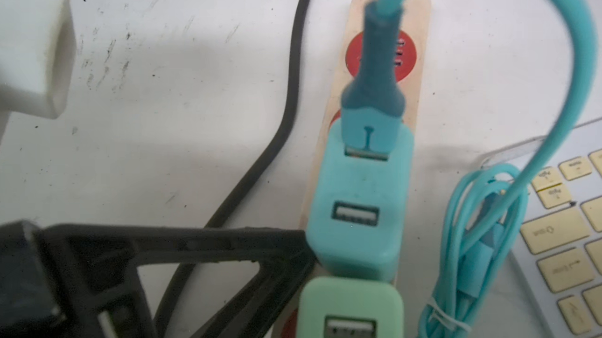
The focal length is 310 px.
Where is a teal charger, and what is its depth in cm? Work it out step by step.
Pixel: (356, 216)
Edge pixels: (315, 191), (405, 204)
Size in pixels = √((405 - 315)² + (204 - 191)²) = 91 px
True size ≈ 2.6 cm
Distance = focal length · true size / size in pixels = 310 · 2.6 / 91 = 8.9 cm
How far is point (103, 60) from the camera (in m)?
0.235
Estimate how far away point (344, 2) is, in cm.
22.9
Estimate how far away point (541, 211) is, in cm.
16.0
